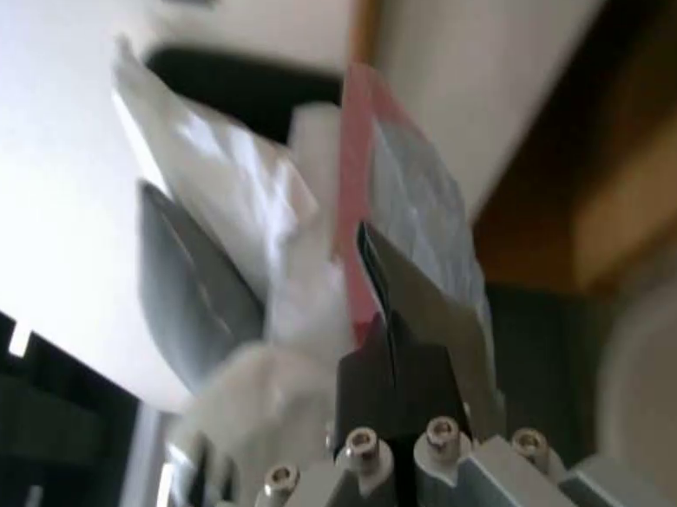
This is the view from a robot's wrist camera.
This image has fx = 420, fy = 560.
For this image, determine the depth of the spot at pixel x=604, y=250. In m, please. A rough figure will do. 0.56
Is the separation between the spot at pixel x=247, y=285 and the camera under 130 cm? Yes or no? yes
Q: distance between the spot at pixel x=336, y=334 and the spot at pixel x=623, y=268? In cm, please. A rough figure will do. 41
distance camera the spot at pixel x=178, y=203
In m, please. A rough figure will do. 0.80
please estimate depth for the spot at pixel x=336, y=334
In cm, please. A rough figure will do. 62
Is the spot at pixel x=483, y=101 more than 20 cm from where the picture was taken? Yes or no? yes
